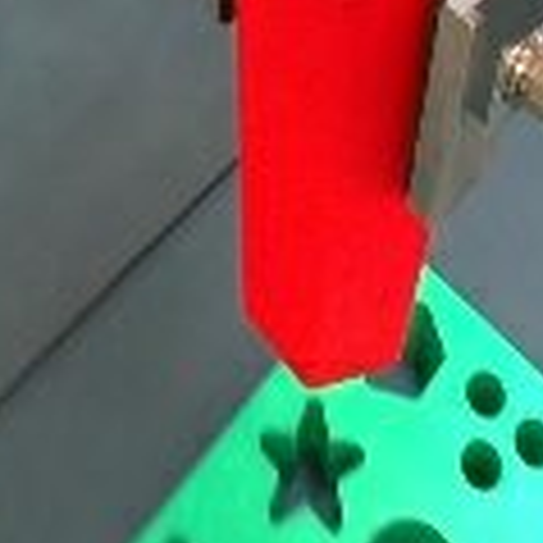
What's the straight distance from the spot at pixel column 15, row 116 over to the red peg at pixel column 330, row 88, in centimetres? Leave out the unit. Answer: 36.0
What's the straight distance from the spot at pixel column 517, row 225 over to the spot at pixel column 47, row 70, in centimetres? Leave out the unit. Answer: 32.7
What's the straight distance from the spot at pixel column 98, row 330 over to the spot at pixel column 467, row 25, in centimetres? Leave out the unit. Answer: 40.1
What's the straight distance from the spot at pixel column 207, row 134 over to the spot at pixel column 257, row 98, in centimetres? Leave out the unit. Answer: 37.5
